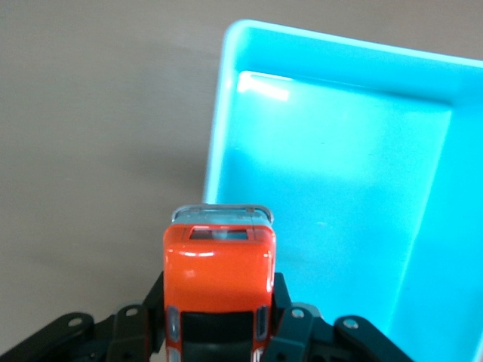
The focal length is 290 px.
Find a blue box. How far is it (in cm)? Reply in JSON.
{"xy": [352, 136], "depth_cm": 30.0}
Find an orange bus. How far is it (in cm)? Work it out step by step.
Pixel: (219, 248)
Edge pixels: (164, 283), (272, 283)
Size in the image = 272 - 164 = 108 px
Actual size: about 4.2 cm
Distance = focal length * actual size / size in the image = 290 * 4.2 / 108 = 11.3 cm
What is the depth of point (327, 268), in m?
0.326
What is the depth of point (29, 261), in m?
0.315
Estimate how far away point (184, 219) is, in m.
0.129
